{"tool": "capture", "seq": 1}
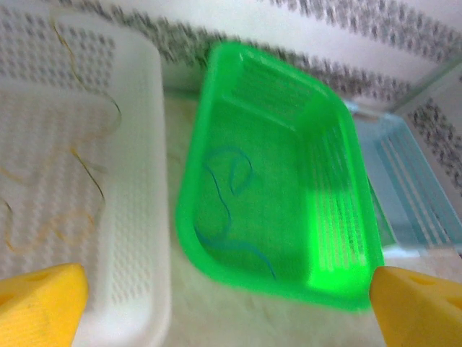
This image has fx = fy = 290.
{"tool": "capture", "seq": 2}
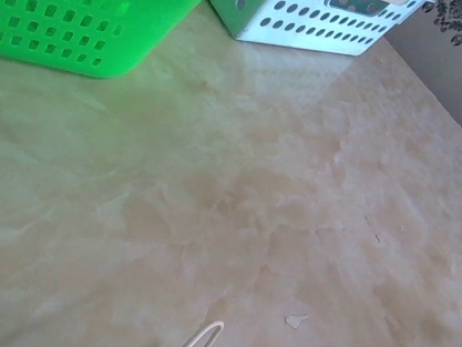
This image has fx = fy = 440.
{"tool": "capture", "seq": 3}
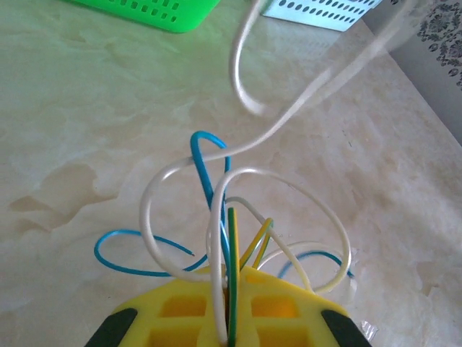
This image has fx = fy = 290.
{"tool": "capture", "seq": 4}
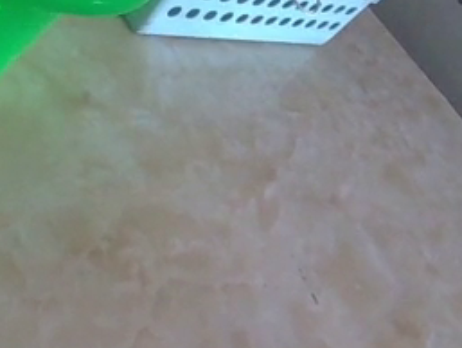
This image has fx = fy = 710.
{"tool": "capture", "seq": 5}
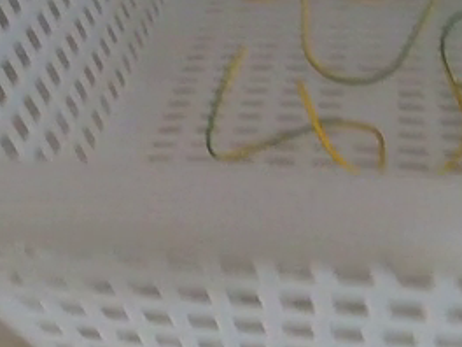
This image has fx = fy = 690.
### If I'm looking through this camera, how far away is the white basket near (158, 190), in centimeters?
About 9.9 centimeters

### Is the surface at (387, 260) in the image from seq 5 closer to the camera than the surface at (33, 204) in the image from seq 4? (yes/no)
Yes

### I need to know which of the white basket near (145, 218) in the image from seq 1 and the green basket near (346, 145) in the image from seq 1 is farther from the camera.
The green basket

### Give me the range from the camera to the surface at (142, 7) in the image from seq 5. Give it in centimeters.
About 32.3 centimeters

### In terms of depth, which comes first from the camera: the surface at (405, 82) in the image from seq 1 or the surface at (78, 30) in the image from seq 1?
The surface at (78, 30) in the image from seq 1

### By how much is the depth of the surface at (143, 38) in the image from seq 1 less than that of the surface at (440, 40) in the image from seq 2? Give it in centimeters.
27.3 centimeters

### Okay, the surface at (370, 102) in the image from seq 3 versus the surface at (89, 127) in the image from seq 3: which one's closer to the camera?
The surface at (89, 127) in the image from seq 3

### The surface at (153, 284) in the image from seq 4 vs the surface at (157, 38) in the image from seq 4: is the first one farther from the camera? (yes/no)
No

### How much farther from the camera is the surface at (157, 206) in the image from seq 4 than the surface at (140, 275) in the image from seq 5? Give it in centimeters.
20.1 centimeters

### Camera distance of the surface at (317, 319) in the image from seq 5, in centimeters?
About 13.9 centimeters

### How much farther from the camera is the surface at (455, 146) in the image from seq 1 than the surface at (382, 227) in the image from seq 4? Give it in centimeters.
21.7 centimeters

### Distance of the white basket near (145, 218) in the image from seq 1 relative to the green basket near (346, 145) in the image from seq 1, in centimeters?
About 34.5 centimeters

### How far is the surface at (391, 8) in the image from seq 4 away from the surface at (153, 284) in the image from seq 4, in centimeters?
About 50.9 centimeters

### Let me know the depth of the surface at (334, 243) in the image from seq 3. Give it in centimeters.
About 21.9 centimeters

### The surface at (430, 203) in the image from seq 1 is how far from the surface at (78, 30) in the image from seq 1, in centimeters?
About 64.6 centimeters

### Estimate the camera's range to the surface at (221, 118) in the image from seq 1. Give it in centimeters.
About 48.1 centimeters

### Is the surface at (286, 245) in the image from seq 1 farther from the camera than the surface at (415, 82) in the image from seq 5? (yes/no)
Yes

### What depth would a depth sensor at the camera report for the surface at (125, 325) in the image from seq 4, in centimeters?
About 28.0 centimeters

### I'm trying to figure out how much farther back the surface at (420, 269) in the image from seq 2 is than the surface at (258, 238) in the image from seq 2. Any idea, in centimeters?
About 7.8 centimeters

